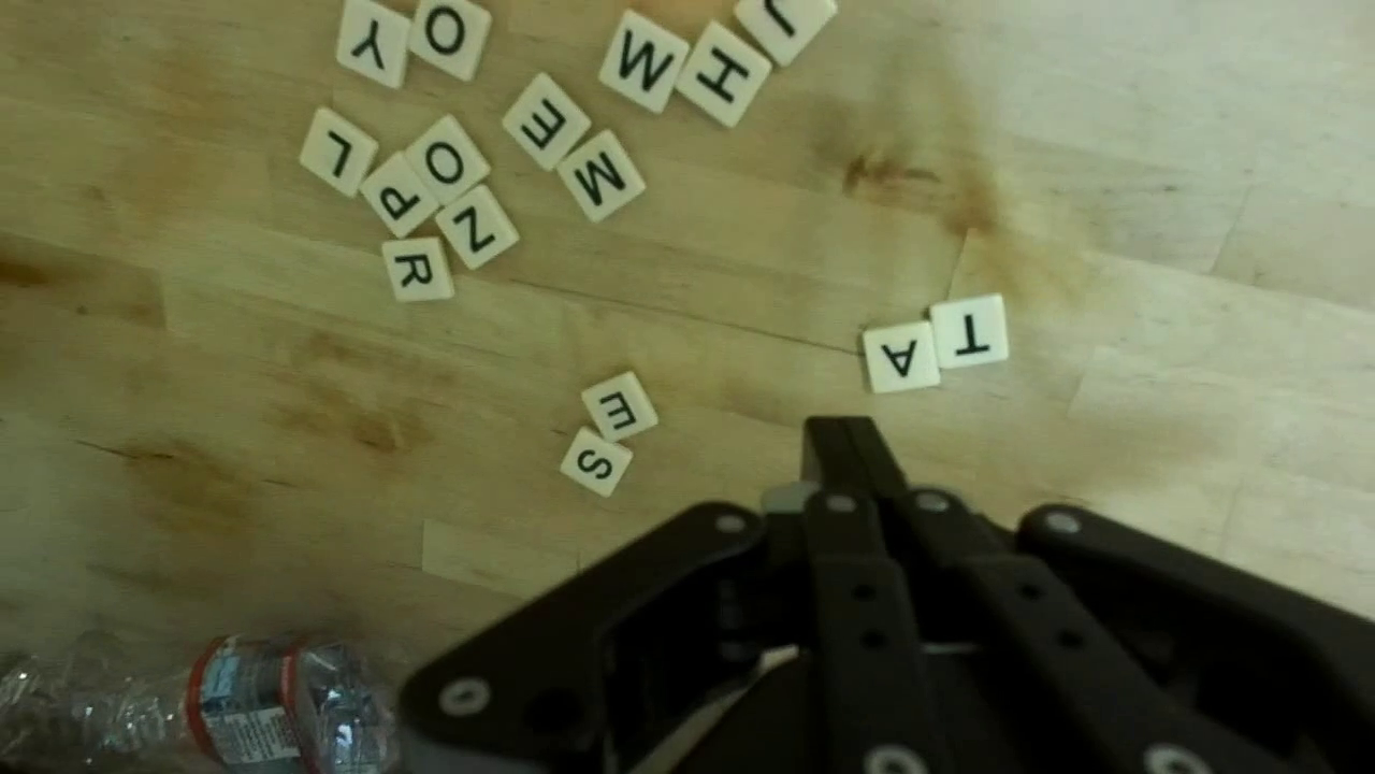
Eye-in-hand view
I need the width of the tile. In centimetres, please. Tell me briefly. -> The estimated width of the tile is 1.9 cm.
